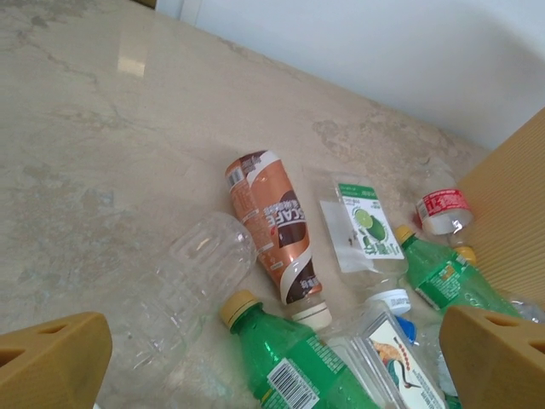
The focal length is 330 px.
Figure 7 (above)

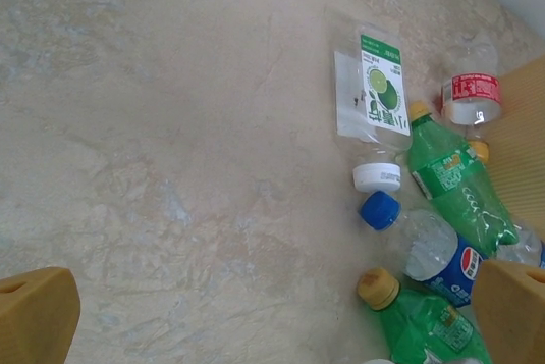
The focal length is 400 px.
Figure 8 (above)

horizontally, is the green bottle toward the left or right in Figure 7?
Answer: right
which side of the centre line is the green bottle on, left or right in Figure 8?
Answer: right
